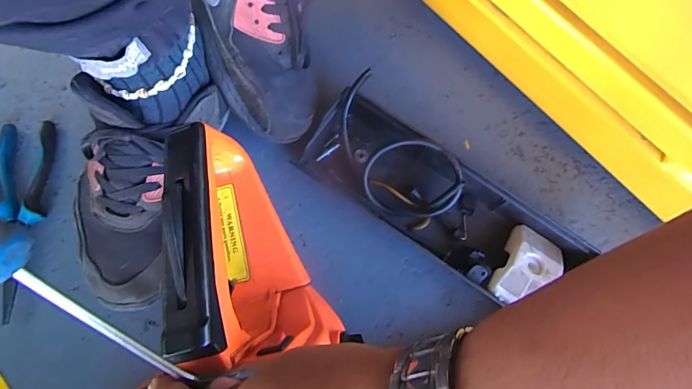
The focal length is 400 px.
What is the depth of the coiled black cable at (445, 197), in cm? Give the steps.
Opposite edges: (346, 91), (454, 205)
Actual size: about 15.5 cm
Apparent size = sqrt((454 - 346)^2 + (205 - 91)^2) = 157 px
Depth = focal length * actual size / apparent size = 400 * 15.5 / 157 = 39.5 cm
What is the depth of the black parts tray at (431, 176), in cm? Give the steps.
Opposite edges: (327, 111), (569, 268)
Actual size: about 28.2 cm
Apparent size = sqrt((569 - 327)^2 + (268 - 111)^2) = 288 px
Depth = focal length * actual size / apparent size = 400 * 28.2 / 288 = 39.2 cm
